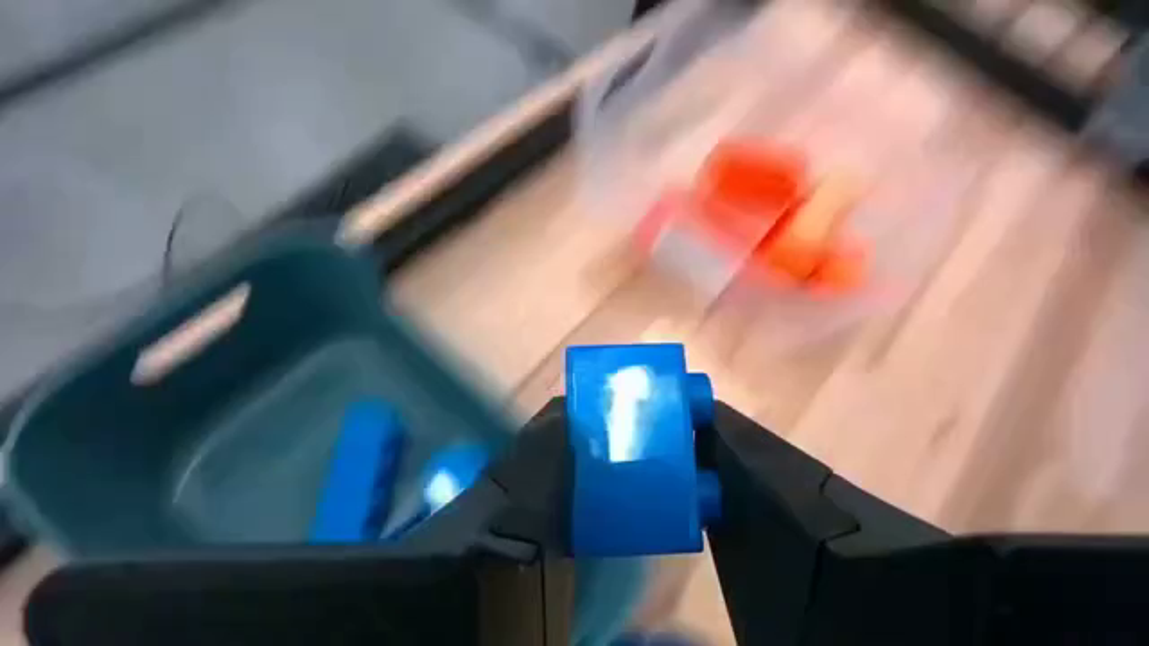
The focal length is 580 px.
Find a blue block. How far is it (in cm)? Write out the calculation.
Position in the image: (636, 397)
Edge pixels: (639, 345), (639, 553)
Span in the image = 553 - 345 = 208 px
Real span ~ 3.2 cm
Depth = focal length * real span / span in the image = 580 * 3.2 / 208 = 8.9 cm
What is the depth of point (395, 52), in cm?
160.5
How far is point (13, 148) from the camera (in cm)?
131.0
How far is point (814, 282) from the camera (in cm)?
33.7
